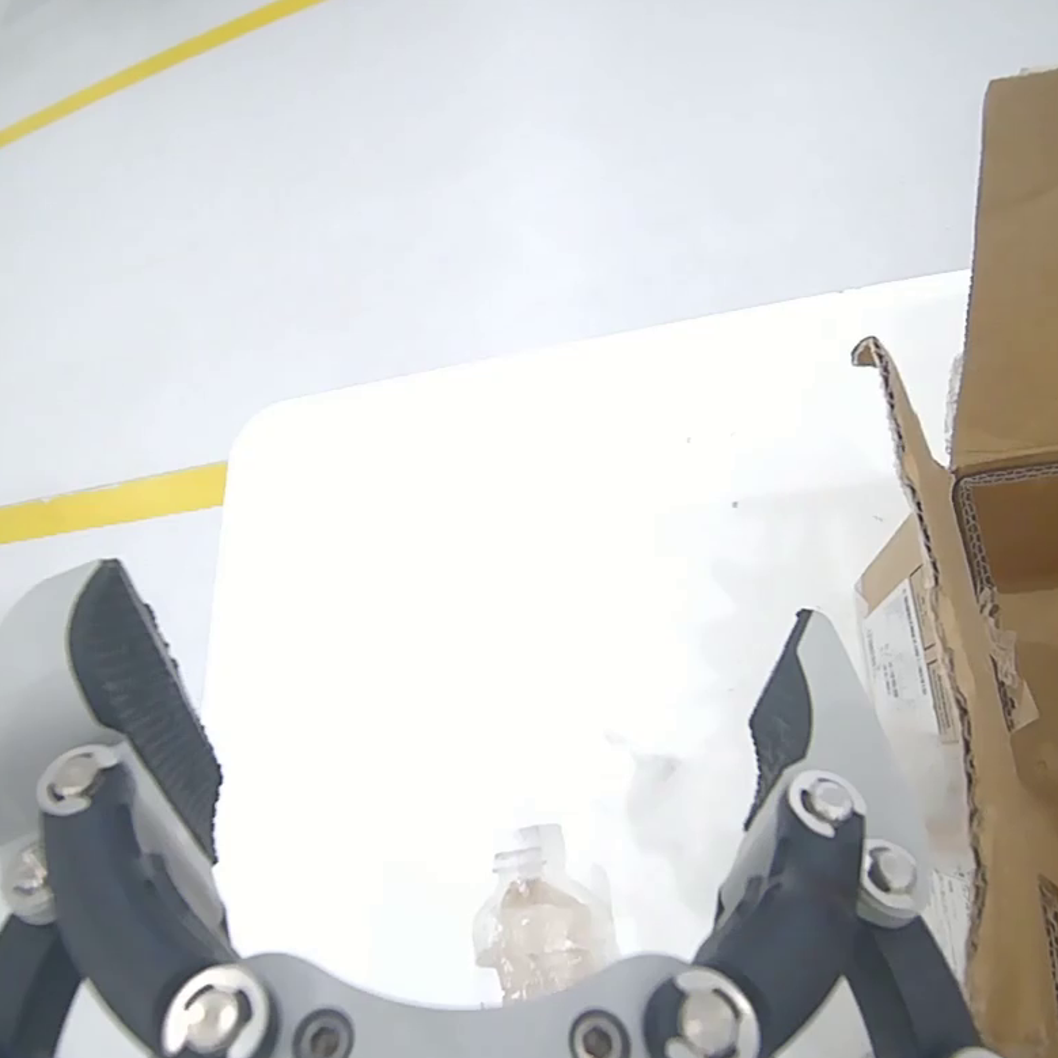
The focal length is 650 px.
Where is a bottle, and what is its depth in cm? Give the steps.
Pixel: (542, 929)
Edges: (475, 956), (582, 885)
Size in pixels = √((582 - 475)² + (956 - 885)²) = 128 px
Actual size ≈ 7.8 cm
Depth = focal length · actual size / size in pixels = 650 · 7.8 / 128 = 39.6 cm
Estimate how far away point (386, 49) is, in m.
1.539
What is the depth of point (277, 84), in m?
1.626
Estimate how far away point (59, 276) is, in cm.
170.2
